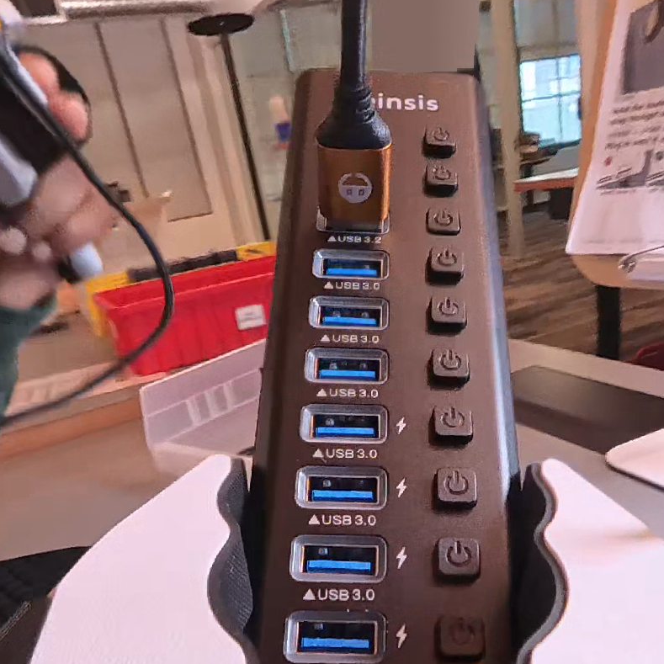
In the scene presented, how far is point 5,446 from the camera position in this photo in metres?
0.857

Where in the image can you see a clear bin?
[203, 399]

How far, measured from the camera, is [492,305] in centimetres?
14.8

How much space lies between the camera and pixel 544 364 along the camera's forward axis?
2.731 ft

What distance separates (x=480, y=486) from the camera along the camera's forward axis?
119mm

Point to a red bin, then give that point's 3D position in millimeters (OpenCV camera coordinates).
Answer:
(193, 311), at (-191, -5, 1042)

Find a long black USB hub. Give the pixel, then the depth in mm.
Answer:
[382,425], 128 mm

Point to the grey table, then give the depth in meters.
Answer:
[71,486], 0.716 meters

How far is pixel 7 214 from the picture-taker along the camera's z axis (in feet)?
1.178

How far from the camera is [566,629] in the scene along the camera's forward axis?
76 millimetres

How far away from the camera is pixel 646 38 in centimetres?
51.8

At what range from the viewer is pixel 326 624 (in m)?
0.103
